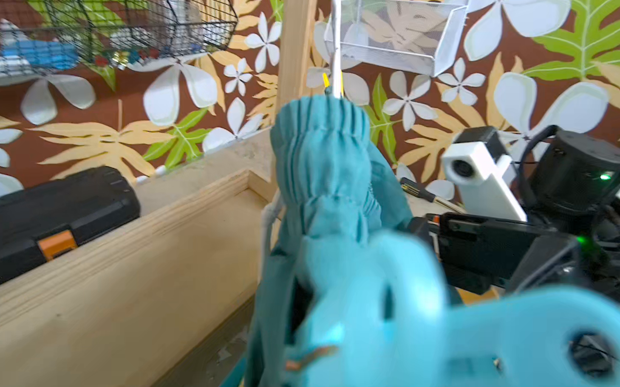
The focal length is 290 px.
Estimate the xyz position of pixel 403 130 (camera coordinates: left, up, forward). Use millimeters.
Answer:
(-259, 165, 776)

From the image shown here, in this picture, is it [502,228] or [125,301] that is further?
[125,301]

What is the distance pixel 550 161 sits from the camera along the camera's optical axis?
10.86 inches

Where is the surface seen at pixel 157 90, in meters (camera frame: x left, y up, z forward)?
(0.326, 0.207, 0.602)

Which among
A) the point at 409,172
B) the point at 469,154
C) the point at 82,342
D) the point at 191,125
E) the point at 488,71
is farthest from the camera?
the point at 409,172

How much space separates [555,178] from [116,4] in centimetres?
66.0

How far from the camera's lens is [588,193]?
25.8 centimetres

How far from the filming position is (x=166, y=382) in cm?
33.5

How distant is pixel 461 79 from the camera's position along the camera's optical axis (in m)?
0.64

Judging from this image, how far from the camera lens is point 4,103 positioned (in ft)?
1.41

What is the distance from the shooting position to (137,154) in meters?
0.63

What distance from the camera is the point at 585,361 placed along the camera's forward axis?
6.5cm

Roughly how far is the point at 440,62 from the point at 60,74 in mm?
680

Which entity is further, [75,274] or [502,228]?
[75,274]

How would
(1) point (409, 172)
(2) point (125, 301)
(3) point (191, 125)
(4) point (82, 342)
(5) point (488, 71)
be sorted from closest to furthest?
(4) point (82, 342) → (2) point (125, 301) → (5) point (488, 71) → (3) point (191, 125) → (1) point (409, 172)

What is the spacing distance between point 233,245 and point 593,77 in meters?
0.72

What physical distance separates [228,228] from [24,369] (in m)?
0.30

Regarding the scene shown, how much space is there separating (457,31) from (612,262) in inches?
19.04

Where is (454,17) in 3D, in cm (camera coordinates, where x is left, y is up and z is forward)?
(-28.7, 32.9, 54.6)

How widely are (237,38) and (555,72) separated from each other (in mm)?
695

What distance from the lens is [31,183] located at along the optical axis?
0.50 metres

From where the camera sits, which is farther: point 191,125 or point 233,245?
point 191,125

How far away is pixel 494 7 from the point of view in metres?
0.55
